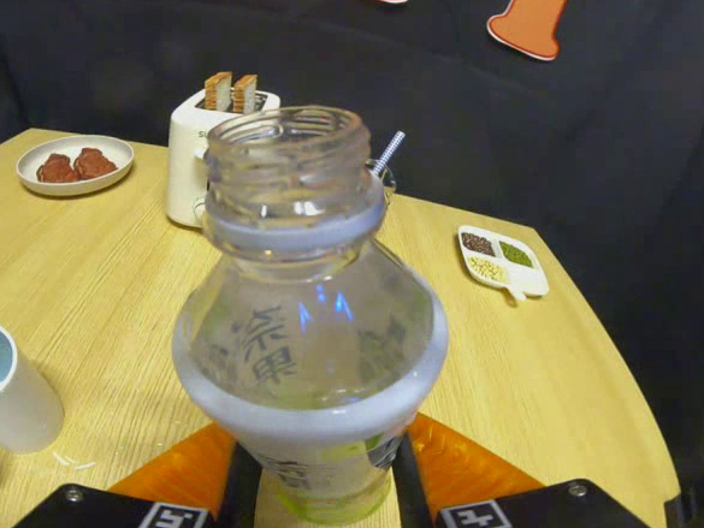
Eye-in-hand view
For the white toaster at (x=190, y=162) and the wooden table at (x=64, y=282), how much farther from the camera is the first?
6.8 centimetres
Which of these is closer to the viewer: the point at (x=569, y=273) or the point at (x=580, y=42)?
the point at (x=580, y=42)
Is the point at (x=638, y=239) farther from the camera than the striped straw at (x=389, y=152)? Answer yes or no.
yes
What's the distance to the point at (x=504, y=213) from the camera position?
75.9 centimetres
